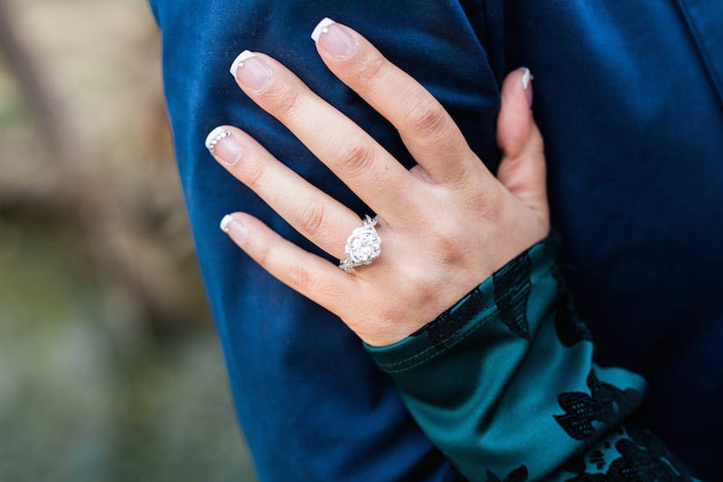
Prompt: So how long's the sleeve cuff, in cm? Format: JSON
Response: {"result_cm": 7.3}

Prompt: depth from camera for the sleeve cuff
[cm] Format: JSON
Response: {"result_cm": 35.2}

